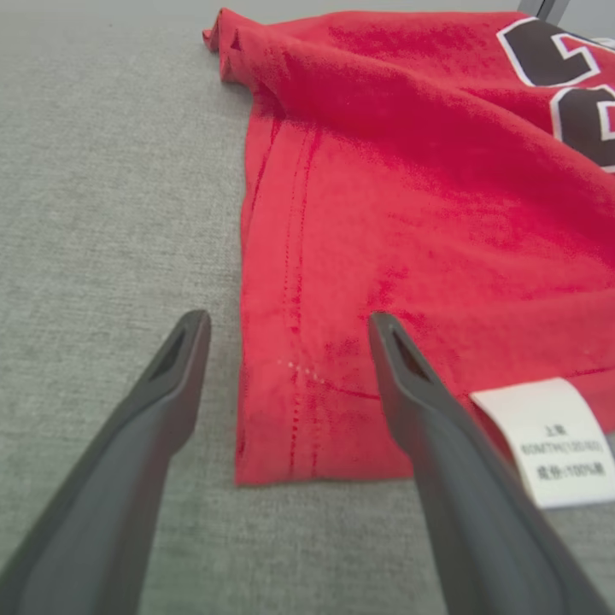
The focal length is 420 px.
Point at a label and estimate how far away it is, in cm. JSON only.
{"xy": [541, 412], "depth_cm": 10.0}
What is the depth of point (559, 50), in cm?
18.6
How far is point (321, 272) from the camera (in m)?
0.14
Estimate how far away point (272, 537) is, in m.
0.09
